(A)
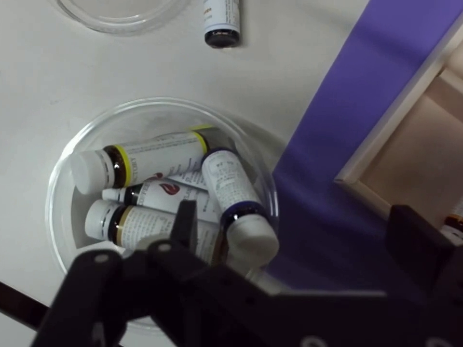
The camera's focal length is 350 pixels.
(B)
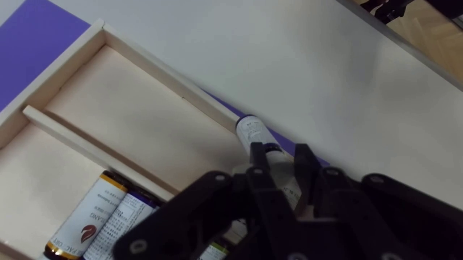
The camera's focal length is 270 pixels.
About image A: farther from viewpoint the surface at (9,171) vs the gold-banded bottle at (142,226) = The surface at (9,171)
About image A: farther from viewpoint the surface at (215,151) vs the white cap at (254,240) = The surface at (215,151)
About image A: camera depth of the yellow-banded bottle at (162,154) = 8 in
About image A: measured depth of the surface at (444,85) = 9 in
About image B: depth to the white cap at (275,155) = 7 in
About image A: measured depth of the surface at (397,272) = 10 in
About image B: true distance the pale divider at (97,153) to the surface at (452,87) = 20 in
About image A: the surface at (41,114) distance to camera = 10 in
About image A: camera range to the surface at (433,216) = 10 in
